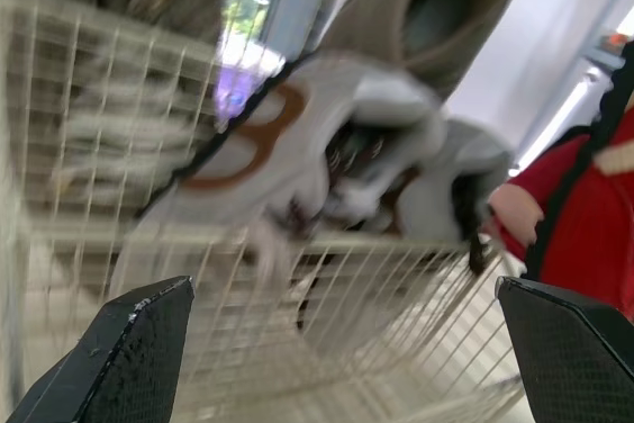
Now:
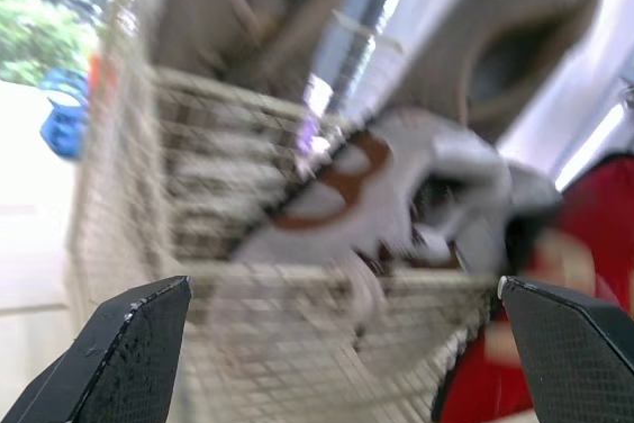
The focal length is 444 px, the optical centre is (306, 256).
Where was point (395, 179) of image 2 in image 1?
[309, 125]
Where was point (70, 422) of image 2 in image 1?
on the gripper
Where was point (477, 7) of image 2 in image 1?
out of view
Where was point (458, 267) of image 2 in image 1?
[396, 230]
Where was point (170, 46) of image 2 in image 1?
out of view
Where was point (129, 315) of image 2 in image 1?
on the gripper
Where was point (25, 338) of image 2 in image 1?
out of view
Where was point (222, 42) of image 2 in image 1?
out of view
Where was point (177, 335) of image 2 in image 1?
on the gripper
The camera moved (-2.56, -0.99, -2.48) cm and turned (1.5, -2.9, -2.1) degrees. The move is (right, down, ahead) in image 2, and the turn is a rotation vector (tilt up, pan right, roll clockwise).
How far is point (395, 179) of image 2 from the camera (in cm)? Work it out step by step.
In image 1: (309, 125)
Lens distortion: small
Corrected for the turn = (309, 125) rotated by (-1.5, 2.9, 2.1) degrees = (336, 138)
Disparity in x = 336 − 395 = -59 px
Pixels from centre = 336 − 306 = 30 px
Depth = (focal length × move right − pixels from centre × move ahead) ÷ disparity = (444 × (-2.56) − 30 × (-2.48)) ÷ (-59) = (-1136.64 − (-74.4)) ÷ (-59) = -1062.24 ÷ (-59) = 18.0 cm
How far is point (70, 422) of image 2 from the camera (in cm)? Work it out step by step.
In image 1: it moves with the camera, so can't triangulate
Depth by eye ≈ 5.5 cm
